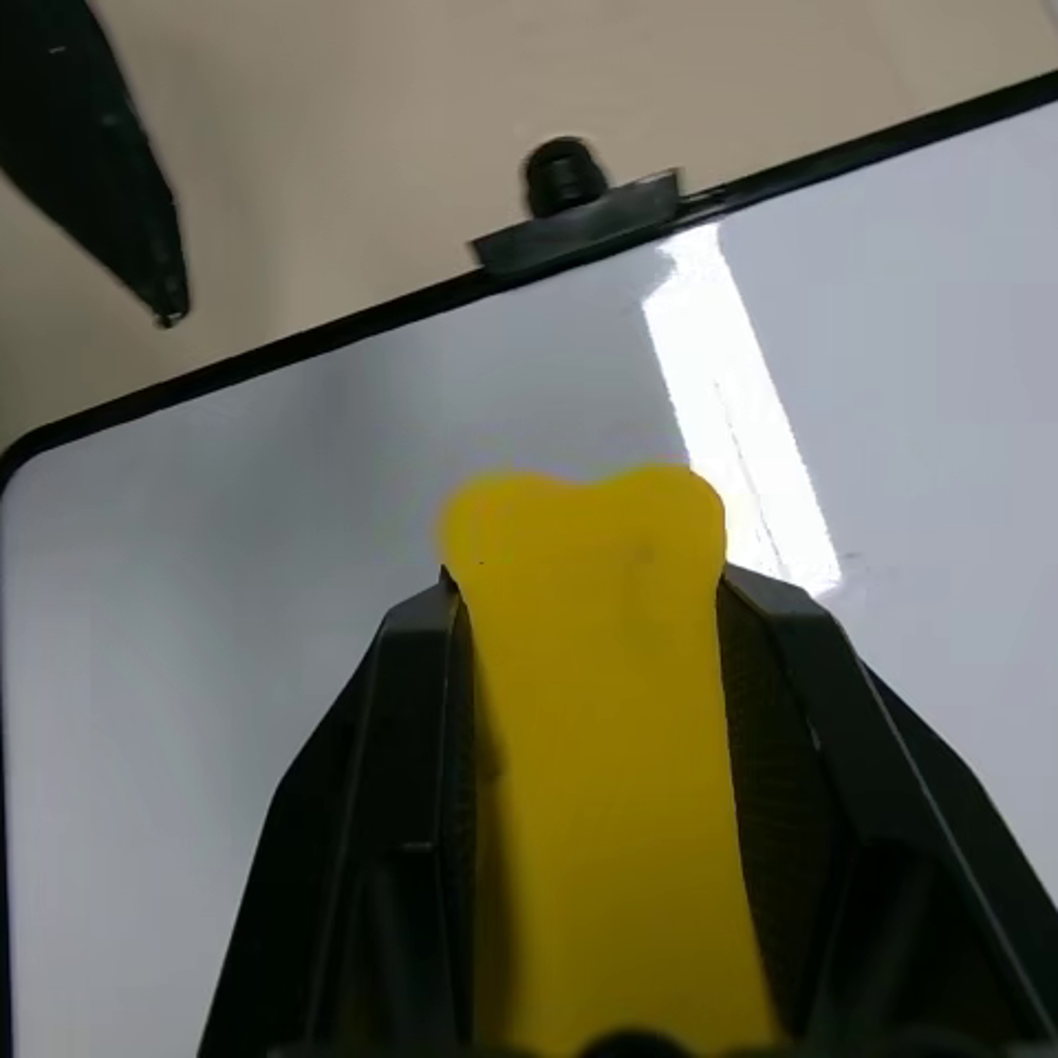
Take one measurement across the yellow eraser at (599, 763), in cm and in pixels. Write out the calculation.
Real span: about 2.4 cm
Edges: (493, 775), (728, 750)
Apparent span = sqrt((728 - 493)^2 + (775 - 750)^2) = 236 px
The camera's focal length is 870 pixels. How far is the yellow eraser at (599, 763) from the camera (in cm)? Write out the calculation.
Depth = focal length * real span / apparent span = 870 * 2.4 / 236 = 8.8 cm
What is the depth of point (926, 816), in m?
0.063
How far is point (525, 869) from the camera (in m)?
0.085
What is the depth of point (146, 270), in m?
0.119
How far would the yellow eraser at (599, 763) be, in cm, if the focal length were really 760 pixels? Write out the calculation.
Depth = focal length * real span / apparent span = 760 * 2.4 / 236 = 7.7 cm
